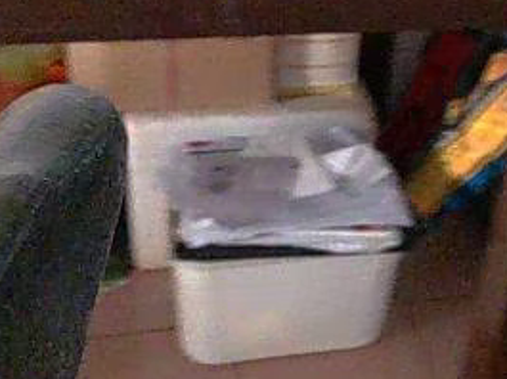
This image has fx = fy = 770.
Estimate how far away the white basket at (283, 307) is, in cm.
108.5
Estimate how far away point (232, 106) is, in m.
1.168
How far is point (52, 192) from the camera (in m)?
0.076
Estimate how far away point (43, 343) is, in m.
0.075
